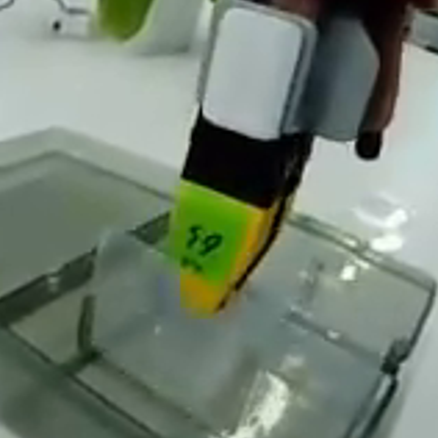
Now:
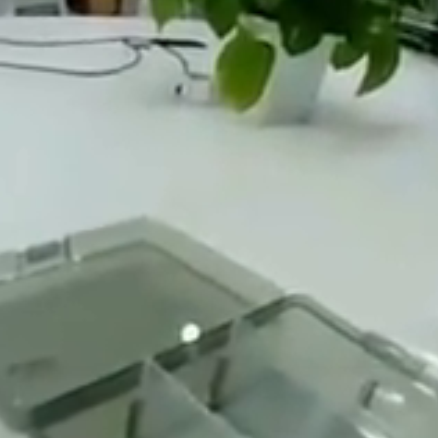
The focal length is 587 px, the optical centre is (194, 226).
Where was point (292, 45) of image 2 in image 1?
out of view
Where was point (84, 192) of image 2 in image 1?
out of view
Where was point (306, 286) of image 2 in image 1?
hidden
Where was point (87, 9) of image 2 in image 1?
out of view
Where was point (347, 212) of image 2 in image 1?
hidden
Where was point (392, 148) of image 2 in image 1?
hidden
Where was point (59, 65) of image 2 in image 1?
out of view
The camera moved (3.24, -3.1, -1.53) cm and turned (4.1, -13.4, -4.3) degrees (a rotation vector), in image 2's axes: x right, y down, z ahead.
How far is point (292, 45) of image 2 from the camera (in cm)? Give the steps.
In image 1: out of view, so can't triangulate
Estimated depth ≈ 66.7 cm
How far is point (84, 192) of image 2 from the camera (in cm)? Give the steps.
In image 1: out of view, so can't triangulate
Estimated depth ≈ 45.8 cm
